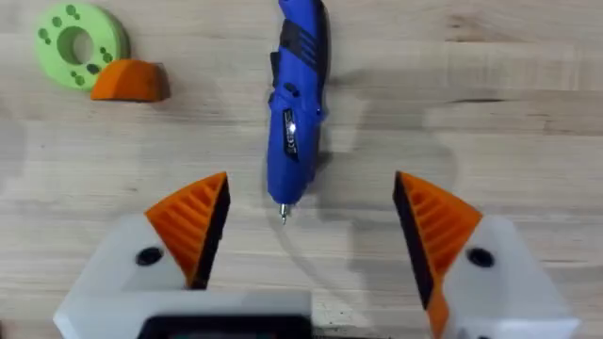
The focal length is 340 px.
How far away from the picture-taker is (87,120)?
380 mm

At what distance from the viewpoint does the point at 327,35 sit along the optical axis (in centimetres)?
33.3

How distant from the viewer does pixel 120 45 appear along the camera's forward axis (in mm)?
351

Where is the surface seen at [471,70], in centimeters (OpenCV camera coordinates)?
(17.0, -9.7, 35.3)

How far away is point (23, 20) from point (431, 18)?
0.427 metres

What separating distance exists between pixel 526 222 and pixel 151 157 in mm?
417

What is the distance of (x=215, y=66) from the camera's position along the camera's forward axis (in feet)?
1.196

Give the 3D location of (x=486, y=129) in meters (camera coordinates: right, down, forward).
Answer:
(0.190, -0.036, 0.361)

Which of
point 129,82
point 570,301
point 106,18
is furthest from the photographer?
point 570,301

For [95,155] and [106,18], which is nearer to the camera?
[106,18]

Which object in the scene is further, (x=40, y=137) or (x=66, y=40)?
(x=40, y=137)

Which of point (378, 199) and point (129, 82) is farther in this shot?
point (378, 199)

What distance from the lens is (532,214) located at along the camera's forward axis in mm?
372

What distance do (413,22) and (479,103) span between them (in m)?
0.108

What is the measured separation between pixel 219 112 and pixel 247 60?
0.063 metres

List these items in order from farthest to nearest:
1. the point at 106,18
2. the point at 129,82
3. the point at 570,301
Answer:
the point at 570,301 > the point at 106,18 > the point at 129,82

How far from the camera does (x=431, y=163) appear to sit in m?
0.369

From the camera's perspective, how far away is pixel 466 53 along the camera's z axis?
13.81 inches

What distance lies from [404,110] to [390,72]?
43 millimetres

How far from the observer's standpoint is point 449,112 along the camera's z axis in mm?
360

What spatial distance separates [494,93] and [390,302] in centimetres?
25.5

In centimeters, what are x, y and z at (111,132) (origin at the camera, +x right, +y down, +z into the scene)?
(-21.4, -3.5, 38.1)

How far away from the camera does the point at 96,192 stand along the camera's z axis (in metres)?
0.392
